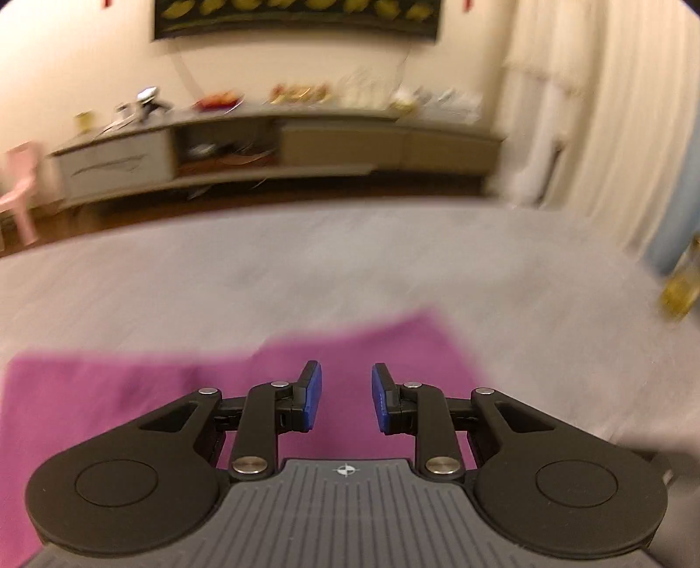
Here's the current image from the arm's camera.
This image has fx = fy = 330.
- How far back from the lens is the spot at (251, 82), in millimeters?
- Roughly 1350 millimeters.
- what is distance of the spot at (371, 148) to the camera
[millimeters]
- Around 1405 millimeters.
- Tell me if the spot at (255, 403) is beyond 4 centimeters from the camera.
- Yes
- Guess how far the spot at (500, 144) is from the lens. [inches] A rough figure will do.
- Roughly 60 inches from the viewpoint.
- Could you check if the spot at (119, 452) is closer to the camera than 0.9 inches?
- No
